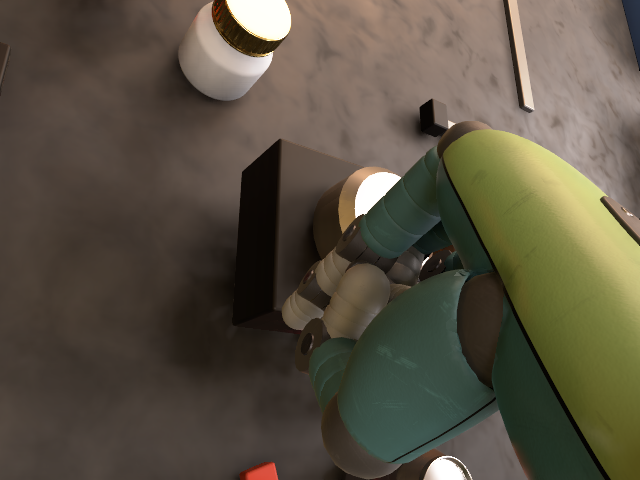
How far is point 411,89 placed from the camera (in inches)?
19.80

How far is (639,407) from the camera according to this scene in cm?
6.8

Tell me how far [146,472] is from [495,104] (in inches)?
19.72

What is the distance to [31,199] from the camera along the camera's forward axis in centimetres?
28.3

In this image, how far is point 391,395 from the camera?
0.342 feet

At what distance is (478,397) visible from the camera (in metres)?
0.097

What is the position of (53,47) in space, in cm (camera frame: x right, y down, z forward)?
(-16.0, -11.6, 31.5)

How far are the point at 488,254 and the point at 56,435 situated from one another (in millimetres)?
244

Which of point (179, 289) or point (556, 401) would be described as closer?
point (556, 401)

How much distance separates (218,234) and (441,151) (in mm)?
224

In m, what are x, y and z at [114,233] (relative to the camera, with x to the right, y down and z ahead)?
(-0.119, -0.004, 0.302)

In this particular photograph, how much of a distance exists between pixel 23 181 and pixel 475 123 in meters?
0.248

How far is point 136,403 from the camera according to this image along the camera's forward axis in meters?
0.282

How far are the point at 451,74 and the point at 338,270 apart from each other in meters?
0.442

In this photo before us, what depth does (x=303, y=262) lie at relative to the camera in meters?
0.279

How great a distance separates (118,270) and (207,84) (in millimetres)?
140

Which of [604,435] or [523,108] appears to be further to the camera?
[523,108]

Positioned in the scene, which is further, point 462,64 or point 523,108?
point 523,108

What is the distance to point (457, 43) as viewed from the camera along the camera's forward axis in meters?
0.574

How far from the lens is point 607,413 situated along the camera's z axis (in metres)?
0.070

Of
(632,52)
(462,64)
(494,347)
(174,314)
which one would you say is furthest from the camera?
(632,52)

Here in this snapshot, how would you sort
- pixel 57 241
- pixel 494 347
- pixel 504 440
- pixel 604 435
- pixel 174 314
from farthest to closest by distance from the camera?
1. pixel 504 440
2. pixel 174 314
3. pixel 57 241
4. pixel 494 347
5. pixel 604 435

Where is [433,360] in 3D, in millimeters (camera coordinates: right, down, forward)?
(21, 22, 97)
